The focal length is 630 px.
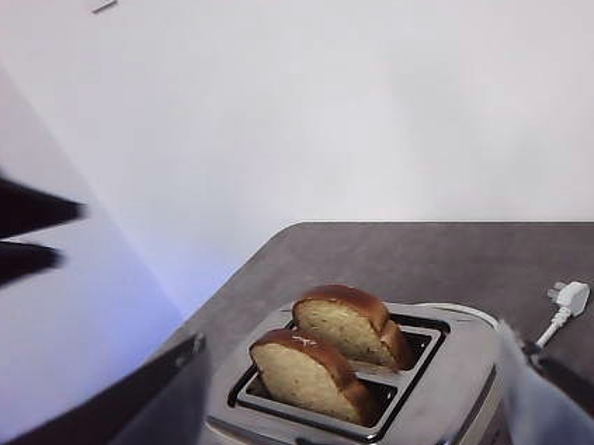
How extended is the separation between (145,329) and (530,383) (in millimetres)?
1539

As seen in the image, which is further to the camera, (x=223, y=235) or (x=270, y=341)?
(x=223, y=235)

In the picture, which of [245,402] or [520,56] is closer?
[245,402]

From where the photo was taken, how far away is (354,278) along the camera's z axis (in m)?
0.929

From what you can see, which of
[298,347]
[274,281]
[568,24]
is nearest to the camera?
[298,347]

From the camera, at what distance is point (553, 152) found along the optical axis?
0.762 meters

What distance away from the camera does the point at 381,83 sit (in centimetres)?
84.9

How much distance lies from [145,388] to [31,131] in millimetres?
1378

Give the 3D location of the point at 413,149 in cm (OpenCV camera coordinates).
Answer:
(16.5, -10.4, 88.9)

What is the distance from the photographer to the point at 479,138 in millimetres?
812

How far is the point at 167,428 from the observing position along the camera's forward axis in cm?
10.7

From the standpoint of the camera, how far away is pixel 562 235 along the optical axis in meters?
0.794

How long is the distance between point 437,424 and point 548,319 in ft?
1.125

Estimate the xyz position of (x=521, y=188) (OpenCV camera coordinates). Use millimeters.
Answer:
(300, -45, 824)

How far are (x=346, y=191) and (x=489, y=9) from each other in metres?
0.399

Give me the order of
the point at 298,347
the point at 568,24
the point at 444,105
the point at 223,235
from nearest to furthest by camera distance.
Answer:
1. the point at 298,347
2. the point at 568,24
3. the point at 444,105
4. the point at 223,235

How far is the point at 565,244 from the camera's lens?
0.774m

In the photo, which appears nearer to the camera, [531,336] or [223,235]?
[531,336]

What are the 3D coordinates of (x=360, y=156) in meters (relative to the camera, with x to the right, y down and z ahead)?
(0.096, -0.100, 0.954)

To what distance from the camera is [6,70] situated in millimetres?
1336

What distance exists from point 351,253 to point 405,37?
0.352 meters

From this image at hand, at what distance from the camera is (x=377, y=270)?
920 millimetres

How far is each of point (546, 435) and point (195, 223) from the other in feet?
4.120
